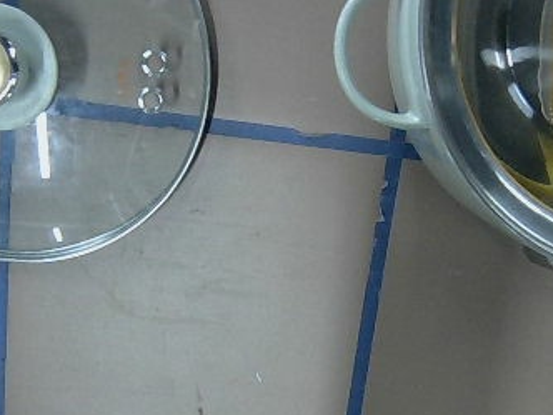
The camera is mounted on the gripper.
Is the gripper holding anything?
No gripper fingers are visible in the frame, and nothing appears to be held.

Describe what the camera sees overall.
A flat grey-brown surface is marked off with strips of blue tape. A round clear glass lid with a metal rim and a pale knob is partly in view on the left. On the right is part of a pale green pot with a loop handle, with something yellow showing inside.

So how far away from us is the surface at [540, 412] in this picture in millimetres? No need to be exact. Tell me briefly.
Looks like 502mm.

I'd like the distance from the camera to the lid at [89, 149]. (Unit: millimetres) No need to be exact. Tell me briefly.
492mm.

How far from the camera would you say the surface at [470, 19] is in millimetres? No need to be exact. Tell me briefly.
407mm from the camera.

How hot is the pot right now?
Can't tell from a photo.

